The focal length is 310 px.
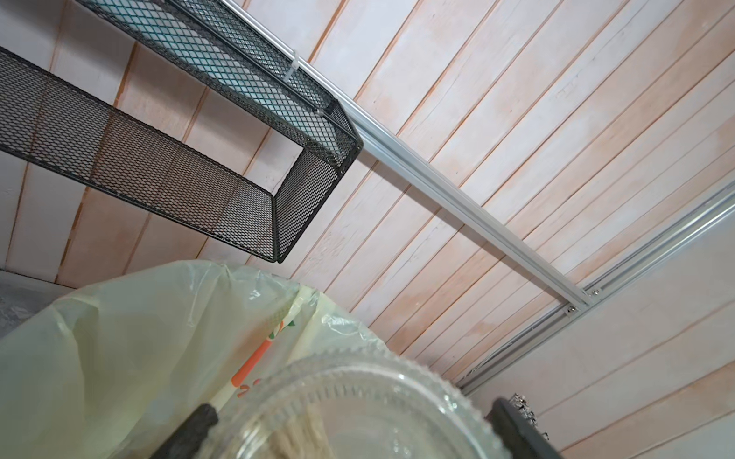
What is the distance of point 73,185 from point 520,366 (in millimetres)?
908

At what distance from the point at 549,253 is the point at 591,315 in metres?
0.215

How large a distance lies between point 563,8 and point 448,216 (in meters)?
0.280

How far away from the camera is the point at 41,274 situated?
37.7cm

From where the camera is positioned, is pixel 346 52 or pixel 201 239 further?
pixel 201 239

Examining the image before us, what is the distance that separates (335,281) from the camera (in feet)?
1.741

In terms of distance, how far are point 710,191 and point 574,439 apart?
54.0 centimetres

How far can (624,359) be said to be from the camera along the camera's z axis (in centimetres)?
65.3

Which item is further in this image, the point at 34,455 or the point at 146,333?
the point at 146,333

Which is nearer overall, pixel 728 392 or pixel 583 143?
pixel 583 143

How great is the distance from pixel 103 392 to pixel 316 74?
0.286 meters

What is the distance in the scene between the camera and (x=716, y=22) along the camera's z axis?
17.52 inches

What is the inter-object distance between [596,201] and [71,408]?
716 mm

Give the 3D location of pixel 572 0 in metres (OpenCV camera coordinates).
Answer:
(0.238, -0.249, 0.380)

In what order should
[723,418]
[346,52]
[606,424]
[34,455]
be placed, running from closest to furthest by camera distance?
[34,455], [346,52], [723,418], [606,424]

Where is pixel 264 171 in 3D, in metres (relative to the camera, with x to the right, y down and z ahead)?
(-0.130, -0.068, 0.393)

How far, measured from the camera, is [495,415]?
9.0 cm

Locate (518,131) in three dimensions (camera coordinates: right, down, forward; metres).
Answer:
(0.217, -0.131, 0.462)

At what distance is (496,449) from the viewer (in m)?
0.071

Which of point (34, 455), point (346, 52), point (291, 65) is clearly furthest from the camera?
point (346, 52)

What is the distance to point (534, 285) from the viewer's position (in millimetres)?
690

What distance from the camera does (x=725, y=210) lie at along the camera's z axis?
0.623 m

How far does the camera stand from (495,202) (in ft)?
1.727
